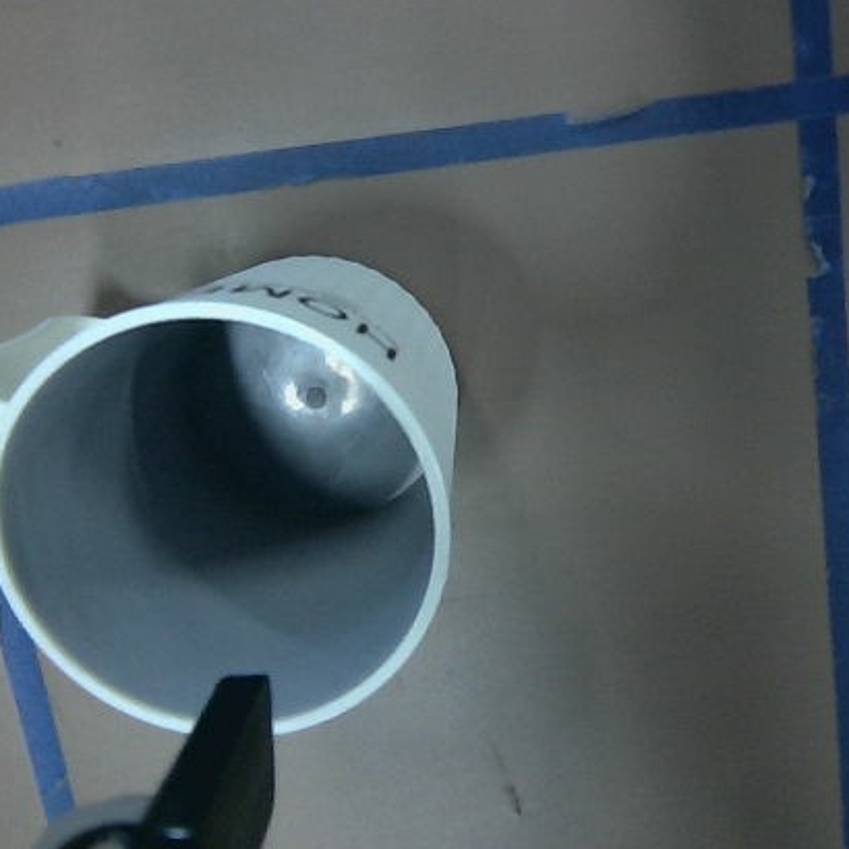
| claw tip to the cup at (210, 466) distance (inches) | 5.4 |
